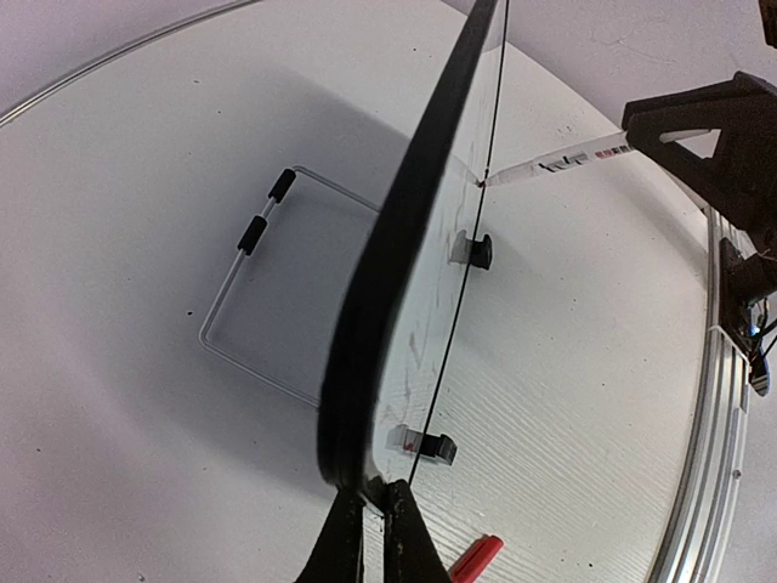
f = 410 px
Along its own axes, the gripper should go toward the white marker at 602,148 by 4.3 inches right and 2.8 inches up.
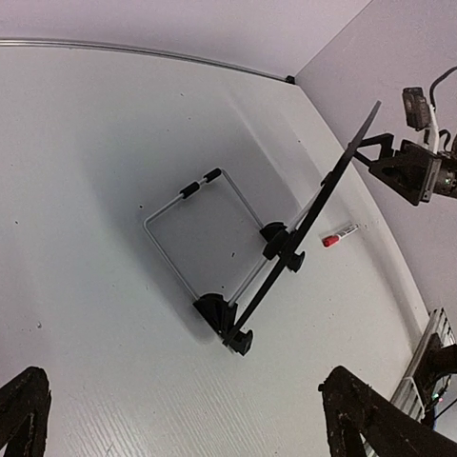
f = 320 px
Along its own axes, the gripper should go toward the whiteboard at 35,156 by 6.4 inches left and 0.6 inches up.
